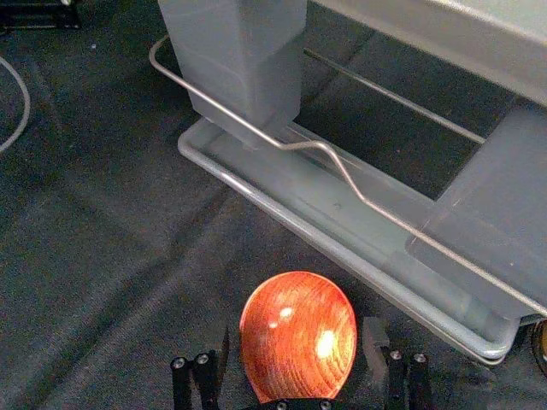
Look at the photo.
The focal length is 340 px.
Question: Estimate how far from the lens point (x=205, y=239) is. Answer in m.
Answer: 0.218 m.

Question: Tell me if point (x=90, y=150) is beyond 0.51 m from the camera. (Y/N)
Answer: N.

Question: Of point (x=437, y=42) and point (x=216, y=152), which lies nearer to the camera?
Answer: Point (x=437, y=42).

Question: How far is point (x=178, y=97) beyond point (x=518, y=157) as seen from the camera, in m?
Answer: 0.181 m.

Question: How far away does point (x=231, y=143) sit from the point where this was shot, in m?
Answer: 0.246 m.

